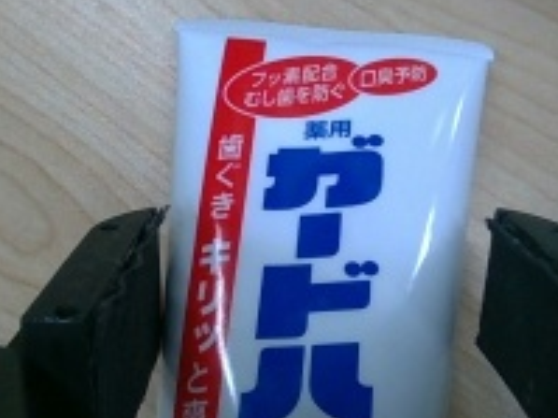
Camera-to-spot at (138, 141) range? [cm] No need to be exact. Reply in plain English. The camera is 12 cm from the spot at (138, 141).
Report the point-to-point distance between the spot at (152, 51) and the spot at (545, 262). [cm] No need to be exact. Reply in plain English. The distance is about 9 cm.
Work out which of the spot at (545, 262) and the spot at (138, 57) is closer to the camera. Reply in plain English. The spot at (545, 262) is closest.
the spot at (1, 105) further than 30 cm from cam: No
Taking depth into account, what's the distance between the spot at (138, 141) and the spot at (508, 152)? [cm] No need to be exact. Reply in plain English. My estimate is 7 cm.
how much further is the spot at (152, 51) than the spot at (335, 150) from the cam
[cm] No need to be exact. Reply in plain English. 2 cm.
